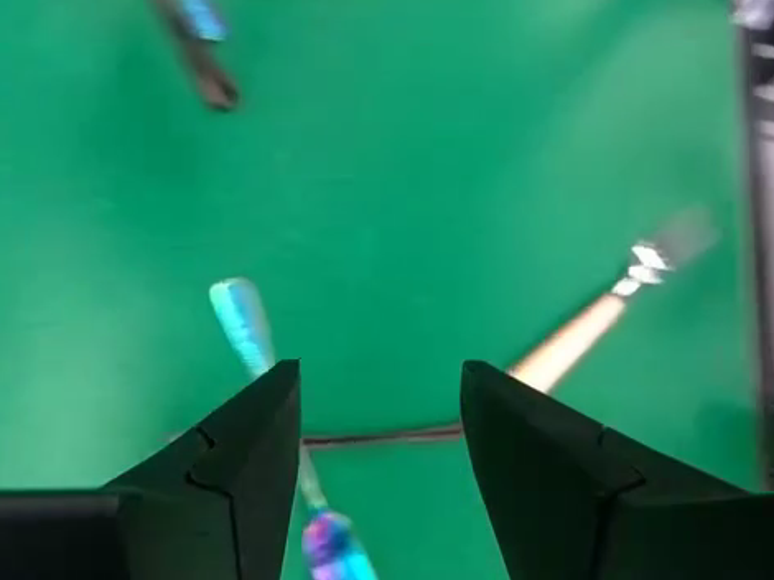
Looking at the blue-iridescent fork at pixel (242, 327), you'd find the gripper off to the right in this shot.
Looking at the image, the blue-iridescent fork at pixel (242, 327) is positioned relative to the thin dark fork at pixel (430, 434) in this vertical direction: up.
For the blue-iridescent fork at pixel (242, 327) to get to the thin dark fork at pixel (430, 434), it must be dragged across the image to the right.
